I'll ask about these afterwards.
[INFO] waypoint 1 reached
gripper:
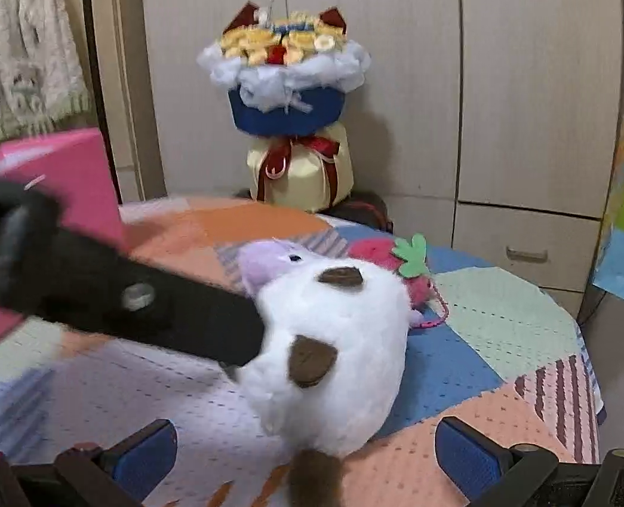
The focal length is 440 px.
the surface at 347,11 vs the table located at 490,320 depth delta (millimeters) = 541
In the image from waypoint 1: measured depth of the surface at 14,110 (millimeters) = 914
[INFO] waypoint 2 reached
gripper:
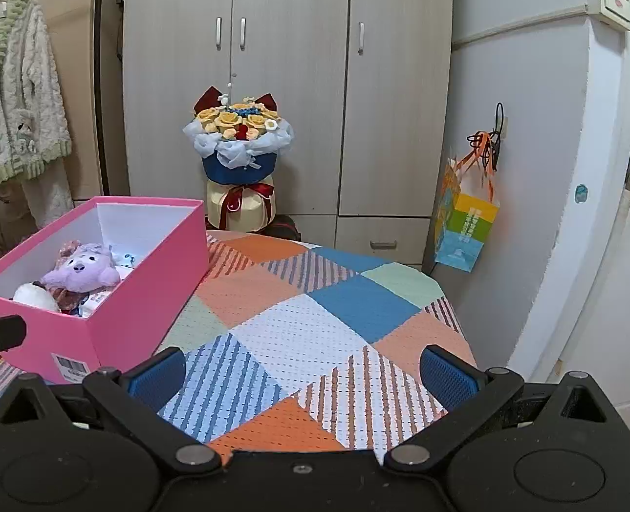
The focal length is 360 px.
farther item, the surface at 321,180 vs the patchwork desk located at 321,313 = surface at 321,180
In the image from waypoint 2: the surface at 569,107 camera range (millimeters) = 528
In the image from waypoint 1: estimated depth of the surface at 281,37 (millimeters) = 662
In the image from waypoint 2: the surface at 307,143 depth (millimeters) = 1110
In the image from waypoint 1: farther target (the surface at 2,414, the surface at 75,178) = surface at 75,178
